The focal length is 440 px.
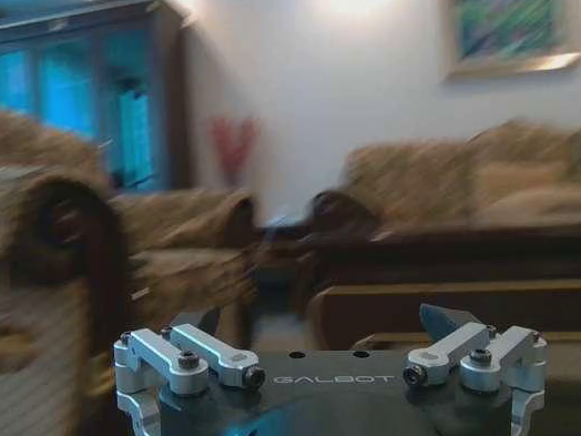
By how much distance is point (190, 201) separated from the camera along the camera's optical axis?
1.692 metres

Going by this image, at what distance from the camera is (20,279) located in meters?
0.742

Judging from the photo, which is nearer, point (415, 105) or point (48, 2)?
point (415, 105)

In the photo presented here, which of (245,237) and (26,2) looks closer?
(245,237)

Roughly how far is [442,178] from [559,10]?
133.1cm

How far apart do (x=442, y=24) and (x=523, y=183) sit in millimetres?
1225

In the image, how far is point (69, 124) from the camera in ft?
10.193

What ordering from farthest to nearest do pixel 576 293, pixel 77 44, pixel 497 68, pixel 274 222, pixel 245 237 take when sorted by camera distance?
1. pixel 77 44
2. pixel 497 68
3. pixel 274 222
4. pixel 245 237
5. pixel 576 293

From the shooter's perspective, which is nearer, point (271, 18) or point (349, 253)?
point (349, 253)

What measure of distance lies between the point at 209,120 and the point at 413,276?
2.579m

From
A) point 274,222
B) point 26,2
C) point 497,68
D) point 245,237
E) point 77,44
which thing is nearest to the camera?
point 245,237

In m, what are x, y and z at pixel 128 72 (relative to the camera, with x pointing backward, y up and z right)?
(-2.998, 0.997, -1.113)

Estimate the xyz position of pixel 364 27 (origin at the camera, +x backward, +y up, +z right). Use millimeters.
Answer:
(-2988, 1314, 507)

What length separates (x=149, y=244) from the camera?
1.621 meters

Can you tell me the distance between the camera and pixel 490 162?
2525 millimetres

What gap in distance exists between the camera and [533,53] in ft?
8.945

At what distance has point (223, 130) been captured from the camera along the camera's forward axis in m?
2.989

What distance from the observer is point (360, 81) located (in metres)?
2.996

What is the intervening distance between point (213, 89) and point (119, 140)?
0.773 metres

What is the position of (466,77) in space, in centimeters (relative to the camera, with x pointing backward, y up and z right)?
(-283.3, 92.3, 115.0)

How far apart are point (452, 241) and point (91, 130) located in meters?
2.869

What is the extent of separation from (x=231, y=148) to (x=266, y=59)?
706 mm

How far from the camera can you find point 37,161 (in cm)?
151.0
